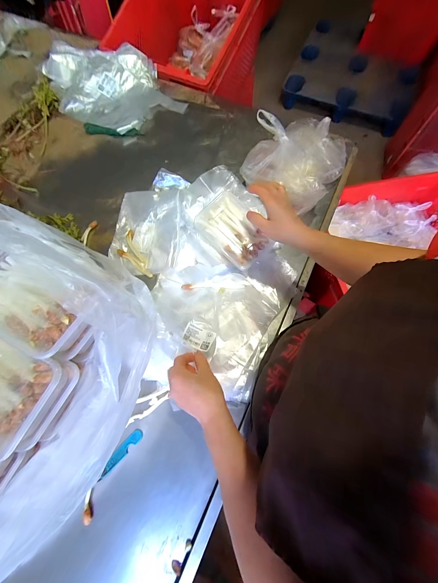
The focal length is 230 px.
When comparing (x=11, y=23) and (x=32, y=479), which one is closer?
(x=32, y=479)

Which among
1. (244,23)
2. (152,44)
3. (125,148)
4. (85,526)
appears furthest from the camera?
(152,44)

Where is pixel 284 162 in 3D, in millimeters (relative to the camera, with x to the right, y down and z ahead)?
(141, -276, 485)

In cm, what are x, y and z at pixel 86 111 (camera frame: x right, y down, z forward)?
(-39.4, -53.7, 67.7)

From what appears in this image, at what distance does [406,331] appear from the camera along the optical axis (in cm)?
16.9

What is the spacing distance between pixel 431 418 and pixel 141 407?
1.394 feet

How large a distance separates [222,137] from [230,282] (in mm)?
454

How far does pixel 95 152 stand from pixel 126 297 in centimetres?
56.9

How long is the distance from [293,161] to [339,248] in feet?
0.776

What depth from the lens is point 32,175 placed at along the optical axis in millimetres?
611

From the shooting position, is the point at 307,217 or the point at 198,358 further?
the point at 307,217

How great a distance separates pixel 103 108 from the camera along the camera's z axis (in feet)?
2.253

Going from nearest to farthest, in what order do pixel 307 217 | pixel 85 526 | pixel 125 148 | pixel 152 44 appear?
pixel 85 526
pixel 307 217
pixel 125 148
pixel 152 44

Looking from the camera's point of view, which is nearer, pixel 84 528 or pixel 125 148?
pixel 84 528

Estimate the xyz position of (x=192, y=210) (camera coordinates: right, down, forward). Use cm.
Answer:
(-6.5, -19.4, 54.5)

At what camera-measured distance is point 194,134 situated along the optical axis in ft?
2.152

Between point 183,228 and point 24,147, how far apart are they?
0.541 meters

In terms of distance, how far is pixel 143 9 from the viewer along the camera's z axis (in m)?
1.008

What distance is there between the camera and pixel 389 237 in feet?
2.974

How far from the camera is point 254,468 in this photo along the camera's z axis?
26.7 cm

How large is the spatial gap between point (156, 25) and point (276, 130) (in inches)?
45.88

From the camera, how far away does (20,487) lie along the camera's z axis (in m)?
0.253

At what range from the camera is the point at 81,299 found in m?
0.280
